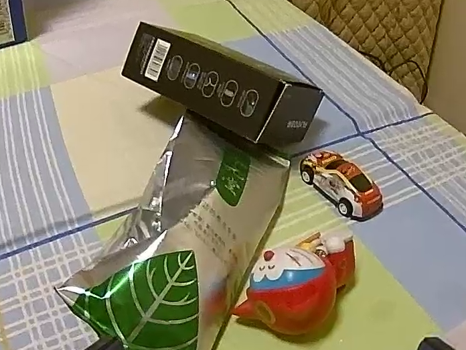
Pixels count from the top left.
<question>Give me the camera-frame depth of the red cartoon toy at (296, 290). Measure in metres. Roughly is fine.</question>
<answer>0.24 metres</answer>
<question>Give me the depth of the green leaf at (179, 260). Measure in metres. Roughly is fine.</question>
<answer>0.24 metres</answer>
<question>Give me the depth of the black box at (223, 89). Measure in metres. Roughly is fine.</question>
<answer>0.31 metres</answer>
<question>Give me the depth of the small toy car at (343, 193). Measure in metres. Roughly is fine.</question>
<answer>0.33 metres</answer>
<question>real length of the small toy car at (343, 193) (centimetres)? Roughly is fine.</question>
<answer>6 centimetres</answer>
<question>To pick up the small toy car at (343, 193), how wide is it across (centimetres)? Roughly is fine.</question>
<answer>3 centimetres</answer>
